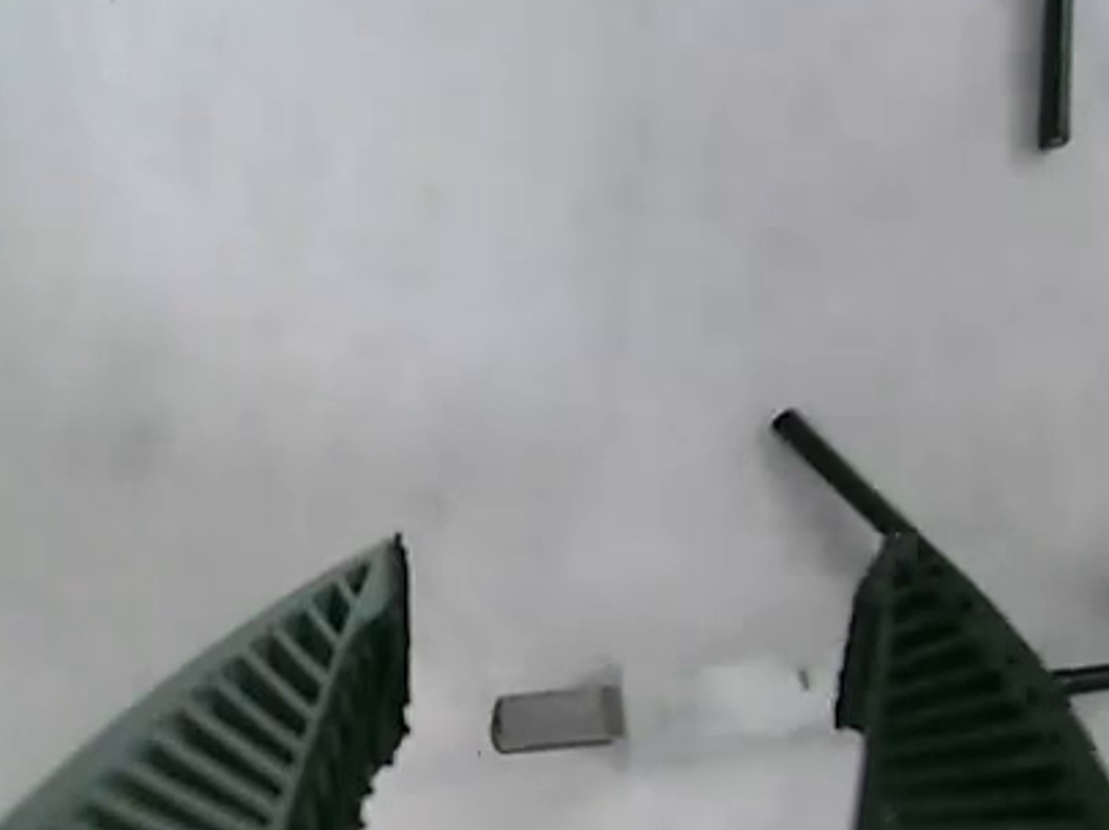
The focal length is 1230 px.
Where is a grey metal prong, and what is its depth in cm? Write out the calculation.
Pixel: (564, 722)
Edge pixels: (489, 725), (624, 711)
Size in the image = √((624 - 489)² + (725 - 711)²) = 136 px
Actual size ≈ 1.8 cm
Depth = focal length × actual size / size in the image = 1230 × 1.8 / 136 = 16.3 cm
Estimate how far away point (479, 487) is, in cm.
16.9
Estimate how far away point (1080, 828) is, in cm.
8.7
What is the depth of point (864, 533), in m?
0.16
